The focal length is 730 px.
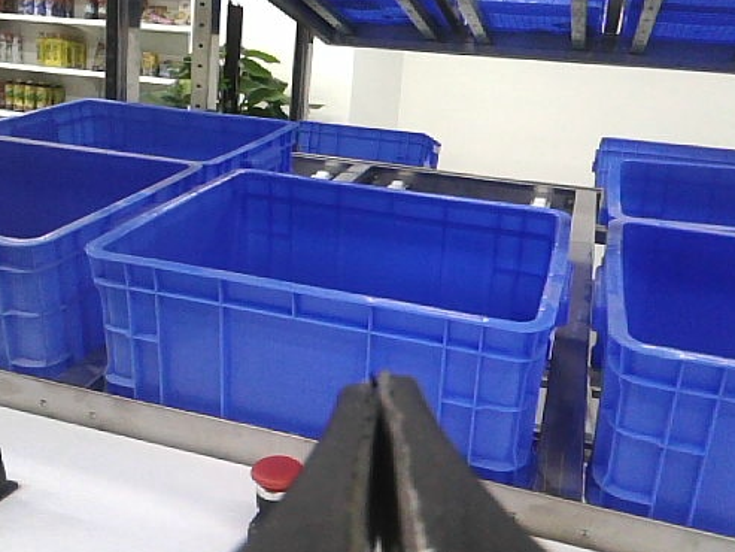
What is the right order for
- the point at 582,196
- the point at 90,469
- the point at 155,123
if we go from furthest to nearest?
the point at 582,196, the point at 155,123, the point at 90,469

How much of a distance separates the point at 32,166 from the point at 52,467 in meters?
0.54

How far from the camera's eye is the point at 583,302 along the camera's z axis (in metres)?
0.99

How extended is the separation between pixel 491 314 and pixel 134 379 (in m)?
0.42

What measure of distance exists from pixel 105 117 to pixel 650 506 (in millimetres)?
1139

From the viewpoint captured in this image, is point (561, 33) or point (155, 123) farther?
point (561, 33)

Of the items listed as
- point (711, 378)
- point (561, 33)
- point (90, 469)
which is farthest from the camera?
point (561, 33)

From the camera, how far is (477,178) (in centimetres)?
153.6

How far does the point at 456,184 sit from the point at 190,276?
0.95 metres

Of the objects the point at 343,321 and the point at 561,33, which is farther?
the point at 561,33

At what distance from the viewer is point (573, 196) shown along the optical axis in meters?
1.48

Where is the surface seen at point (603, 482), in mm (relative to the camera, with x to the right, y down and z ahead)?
(191, 167, 611)

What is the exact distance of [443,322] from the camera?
0.59m

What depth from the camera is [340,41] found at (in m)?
2.52

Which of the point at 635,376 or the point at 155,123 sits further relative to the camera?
the point at 155,123

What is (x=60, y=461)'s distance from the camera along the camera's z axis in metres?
0.67

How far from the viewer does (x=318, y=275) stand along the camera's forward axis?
37.58 inches

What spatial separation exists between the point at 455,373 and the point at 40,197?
28.45 inches

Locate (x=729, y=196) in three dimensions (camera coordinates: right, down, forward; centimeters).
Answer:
(53.5, -11.8, 108.9)

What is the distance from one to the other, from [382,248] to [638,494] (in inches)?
16.82

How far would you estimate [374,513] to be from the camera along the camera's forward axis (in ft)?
0.30

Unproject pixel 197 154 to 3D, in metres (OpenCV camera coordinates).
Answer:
(-0.303, -0.217, 1.300)

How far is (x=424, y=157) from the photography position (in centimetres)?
225.0
